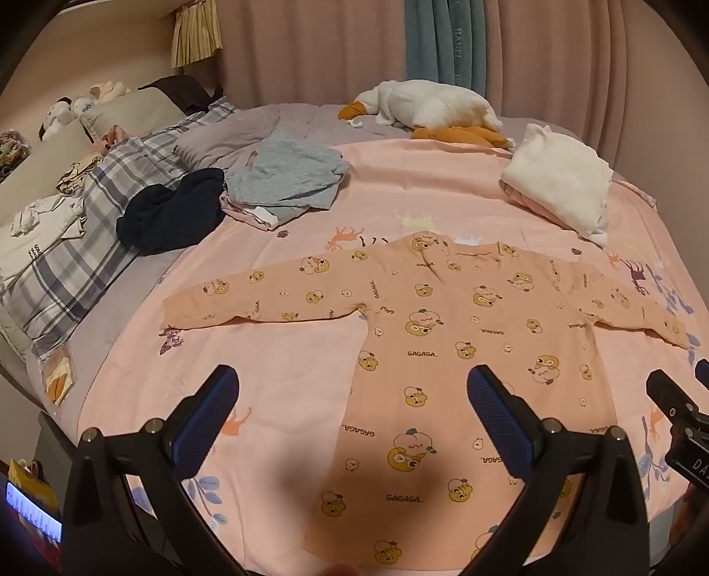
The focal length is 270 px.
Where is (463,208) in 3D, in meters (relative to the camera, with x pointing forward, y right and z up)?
(0.537, 0.233, 0.174)

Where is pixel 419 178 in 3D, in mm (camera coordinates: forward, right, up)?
(584, 150, 256)

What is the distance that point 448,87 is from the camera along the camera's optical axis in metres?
0.642

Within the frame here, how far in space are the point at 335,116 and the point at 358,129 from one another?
0.218 m

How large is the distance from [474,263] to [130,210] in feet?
2.436

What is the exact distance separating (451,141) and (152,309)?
760mm

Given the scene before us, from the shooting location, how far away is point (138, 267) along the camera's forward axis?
485 mm

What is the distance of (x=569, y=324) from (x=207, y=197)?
0.729 metres

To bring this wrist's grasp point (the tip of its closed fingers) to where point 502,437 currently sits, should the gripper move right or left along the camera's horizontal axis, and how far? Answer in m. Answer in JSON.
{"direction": "right", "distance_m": 0.050}

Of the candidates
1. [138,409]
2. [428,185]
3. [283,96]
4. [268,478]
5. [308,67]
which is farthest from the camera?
[283,96]

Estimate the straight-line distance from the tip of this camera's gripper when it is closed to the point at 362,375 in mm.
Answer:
174

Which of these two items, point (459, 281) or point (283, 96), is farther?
point (283, 96)

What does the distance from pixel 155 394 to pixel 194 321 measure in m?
0.132

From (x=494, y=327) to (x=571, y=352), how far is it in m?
0.124

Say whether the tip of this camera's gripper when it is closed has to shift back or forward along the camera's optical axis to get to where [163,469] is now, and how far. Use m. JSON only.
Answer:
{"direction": "back", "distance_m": 0.086}

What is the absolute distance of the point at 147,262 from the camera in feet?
1.629

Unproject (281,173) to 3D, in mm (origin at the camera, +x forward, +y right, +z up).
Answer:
(578, -174, 270)

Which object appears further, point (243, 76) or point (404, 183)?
point (243, 76)

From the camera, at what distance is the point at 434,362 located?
0.970ft

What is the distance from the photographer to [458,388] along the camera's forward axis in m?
0.268

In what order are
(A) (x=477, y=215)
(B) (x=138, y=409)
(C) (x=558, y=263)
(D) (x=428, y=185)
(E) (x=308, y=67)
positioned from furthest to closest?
1. (E) (x=308, y=67)
2. (D) (x=428, y=185)
3. (A) (x=477, y=215)
4. (C) (x=558, y=263)
5. (B) (x=138, y=409)

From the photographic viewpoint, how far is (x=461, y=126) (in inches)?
25.40

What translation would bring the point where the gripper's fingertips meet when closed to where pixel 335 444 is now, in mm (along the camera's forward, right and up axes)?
(109, -20, -122)

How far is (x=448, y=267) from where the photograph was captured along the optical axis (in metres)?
0.407

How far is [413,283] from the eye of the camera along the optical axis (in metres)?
0.390

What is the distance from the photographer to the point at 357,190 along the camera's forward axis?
618 millimetres

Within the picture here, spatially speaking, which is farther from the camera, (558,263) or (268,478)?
(558,263)
